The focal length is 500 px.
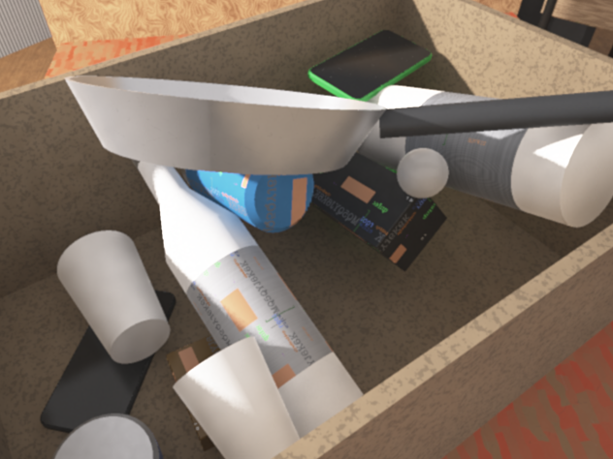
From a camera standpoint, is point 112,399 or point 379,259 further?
point 379,259

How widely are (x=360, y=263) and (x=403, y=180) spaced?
169 millimetres

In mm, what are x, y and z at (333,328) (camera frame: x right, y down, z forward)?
(27, 102, 516)

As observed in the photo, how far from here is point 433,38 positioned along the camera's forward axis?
60.4cm

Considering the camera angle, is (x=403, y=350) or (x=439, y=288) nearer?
(x=403, y=350)

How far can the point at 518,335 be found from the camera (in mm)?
304

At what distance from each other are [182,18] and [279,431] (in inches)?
33.90

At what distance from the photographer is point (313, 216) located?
628 millimetres

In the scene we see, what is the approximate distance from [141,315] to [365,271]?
0.25 metres

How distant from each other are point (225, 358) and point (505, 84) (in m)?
0.42

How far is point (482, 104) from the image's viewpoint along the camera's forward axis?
0.36 meters

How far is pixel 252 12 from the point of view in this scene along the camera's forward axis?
971 mm

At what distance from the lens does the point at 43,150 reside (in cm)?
46.5

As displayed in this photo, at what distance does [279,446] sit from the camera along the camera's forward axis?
1.061 ft

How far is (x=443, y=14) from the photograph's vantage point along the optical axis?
0.58 m

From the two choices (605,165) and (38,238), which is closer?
(605,165)

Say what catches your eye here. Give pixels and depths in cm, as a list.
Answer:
- cup (114,294): 44.5 cm
- pan (301,129): 30.1 cm
- ball (422,172): 41.8 cm
- bottle (247,299): 39.4 cm

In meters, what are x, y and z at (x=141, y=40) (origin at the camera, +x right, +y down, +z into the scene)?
(-0.323, -0.371, 0.967)
